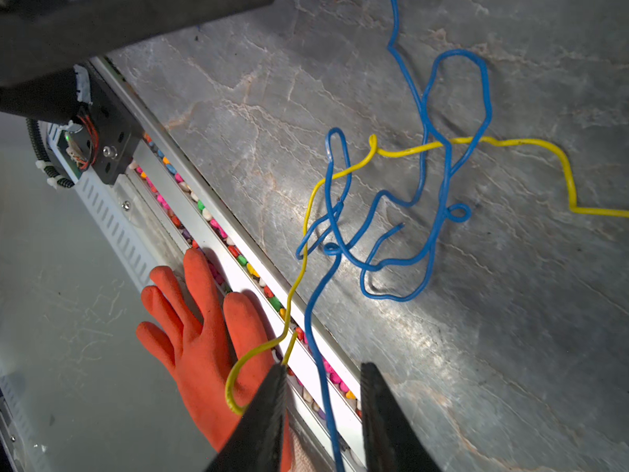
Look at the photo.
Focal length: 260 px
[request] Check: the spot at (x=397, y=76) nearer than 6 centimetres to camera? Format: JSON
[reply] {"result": false}
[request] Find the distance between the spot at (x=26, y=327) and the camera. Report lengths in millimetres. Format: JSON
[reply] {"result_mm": 385}
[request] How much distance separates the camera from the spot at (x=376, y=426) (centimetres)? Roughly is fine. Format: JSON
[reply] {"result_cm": 7}
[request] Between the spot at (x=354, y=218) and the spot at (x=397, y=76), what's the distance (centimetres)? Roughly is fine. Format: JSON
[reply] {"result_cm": 8}
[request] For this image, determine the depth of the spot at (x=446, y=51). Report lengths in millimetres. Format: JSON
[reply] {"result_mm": 142}
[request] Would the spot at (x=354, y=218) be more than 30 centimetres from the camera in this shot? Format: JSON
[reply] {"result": false}
